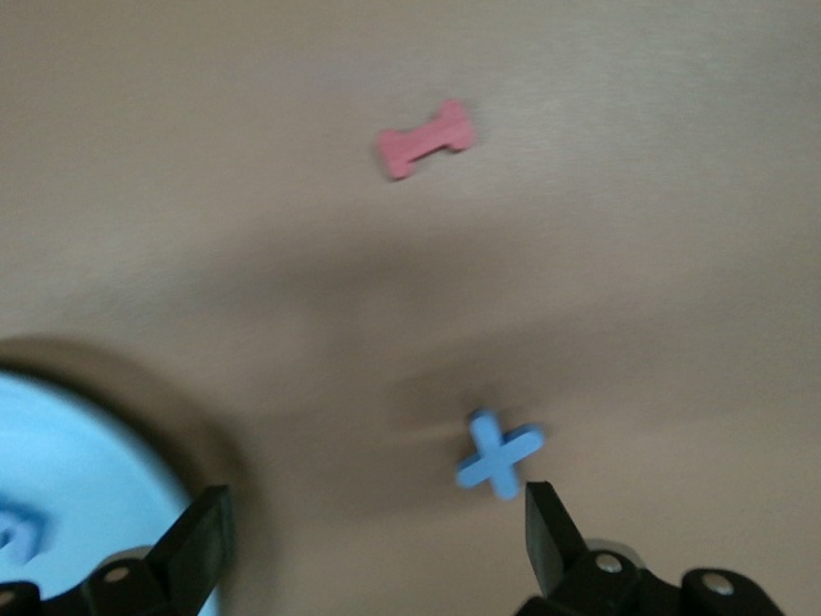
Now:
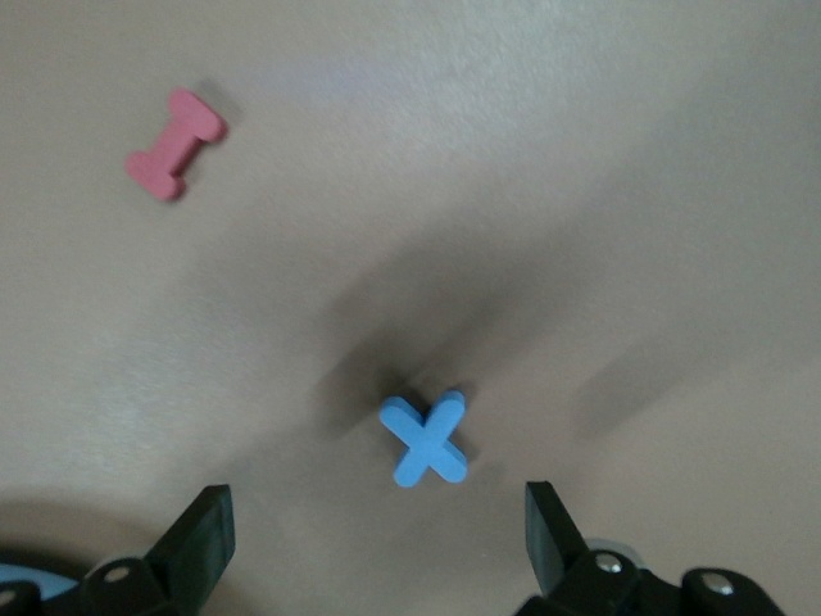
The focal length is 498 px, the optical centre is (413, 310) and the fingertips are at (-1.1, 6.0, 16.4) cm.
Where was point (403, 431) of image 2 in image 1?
[484, 441]
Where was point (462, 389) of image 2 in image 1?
[545, 427]
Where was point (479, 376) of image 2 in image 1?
[562, 422]
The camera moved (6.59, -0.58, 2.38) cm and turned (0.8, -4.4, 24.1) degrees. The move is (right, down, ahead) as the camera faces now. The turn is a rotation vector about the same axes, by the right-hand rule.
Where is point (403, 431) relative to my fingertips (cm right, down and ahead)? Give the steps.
Same point in image 1: (484, 441)
Lens distortion: small
Corrected for the turn = (484, 441) rotated by (-0.8, 4.4, -24.1) degrees = (573, 401)
Disparity in x = 573 − 403 = 170 px
Pixels from centre = 573 − 413 = 160 px
Depth = (focal length × move right − pixels from centre × move ahead) ÷ disparity = (498 × 6.59 − 160 × 2.38) ÷ 170 = (3281.82 − 380.8) ÷ 170 = 2901.02 ÷ 170 = 17.1 cm
Right of the camera = (x − centre x) × depth ÷ focal length = (403 − 413) × 17.1 ÷ 498 = -0.3 cm
Down from the camera = (y − centre y) × depth ÷ focal length = (431 − 310) × 17.1 ÷ 498 = 4.2 cm
From the fingertips = (right, down, depth) − fingertips = (-0.3, 4.2, 17.1) − (-1.1, 6.0, 16.4) = (0.8, -1.8, 0.7) cm
Between the fingers? maybe
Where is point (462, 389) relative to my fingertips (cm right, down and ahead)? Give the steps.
Same point in image 1: (545, 427)
Lens distortion: small
Corrected for the turn = (545, 427) rotated by (-0.8, 4.4, -24.1) degrees = (625, 363)
Disparity in x = 625 − 462 = 163 px
Pixels from centre = 625 − 413 = 212 px
Depth = (focal length × move right − pixels from centre × move ahead) ÷ disparity = (498 × 6.59 − 212 × 2.38) ÷ 163 = (3281.82 − 504.56) ÷ 163 = 2777.26 ÷ 163 = 17.0 cm
Right of the camera = (x − centre x) × depth ÷ focal length = (462 − 413) × 17.0 ÷ 498 = 1.7 cm
Down from the camera = (y − centre y) × depth ÷ focal length = (389 − 310) × 17.0 ÷ 498 = 2.7 cm
From the fingertips = (right, down, depth) − fingertips = (1.7, 2.7, 17.0) − (-1.1, 6.0, 16.4) = (2.8, -3.3, 0.6) cm
Between the fingers? no
